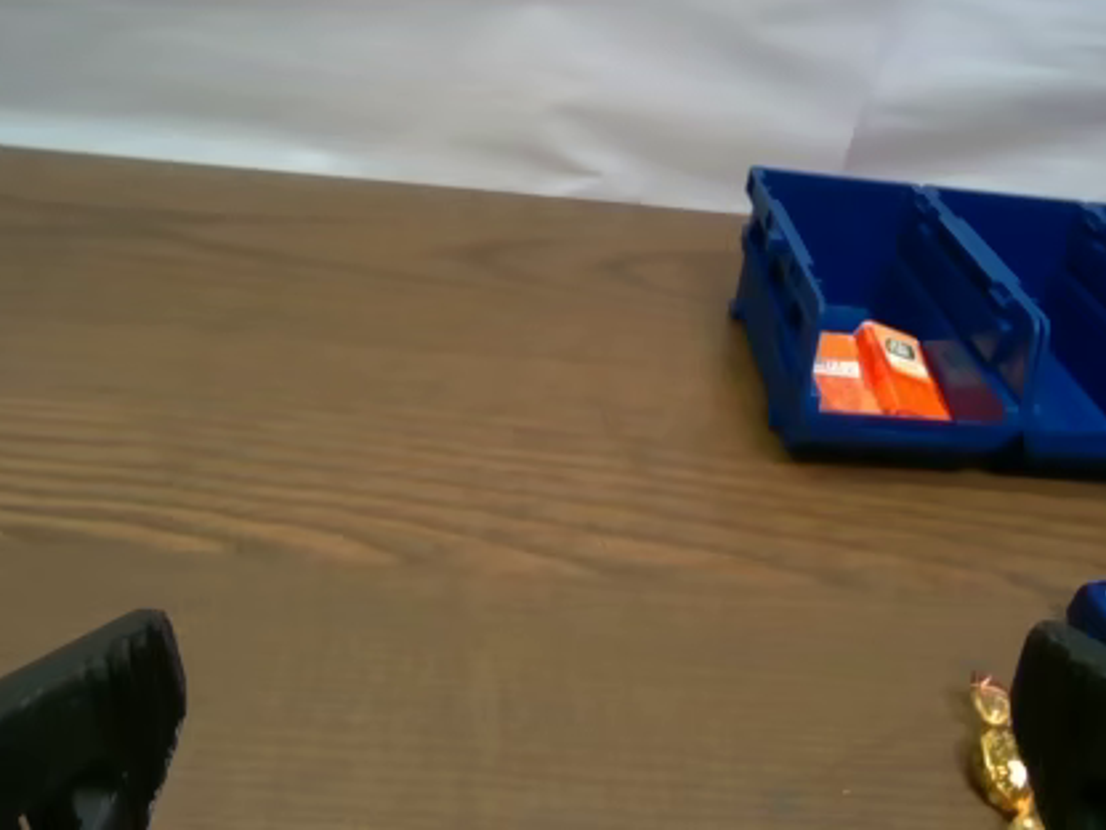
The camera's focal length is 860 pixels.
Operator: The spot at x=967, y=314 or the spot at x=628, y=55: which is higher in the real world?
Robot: spot at x=628, y=55
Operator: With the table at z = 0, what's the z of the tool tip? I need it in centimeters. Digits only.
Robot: 16.9
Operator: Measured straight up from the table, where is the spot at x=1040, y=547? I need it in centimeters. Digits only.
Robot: 0.0
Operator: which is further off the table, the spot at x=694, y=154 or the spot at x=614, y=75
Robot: spot at x=614, y=75
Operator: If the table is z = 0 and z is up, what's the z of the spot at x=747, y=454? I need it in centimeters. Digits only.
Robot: 0.0
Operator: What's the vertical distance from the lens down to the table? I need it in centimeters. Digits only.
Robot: 25.2
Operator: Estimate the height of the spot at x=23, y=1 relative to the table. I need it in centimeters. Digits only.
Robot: 10.3
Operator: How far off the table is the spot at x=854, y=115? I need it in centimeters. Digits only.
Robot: 8.9
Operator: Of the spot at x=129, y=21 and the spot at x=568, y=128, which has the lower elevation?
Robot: spot at x=568, y=128
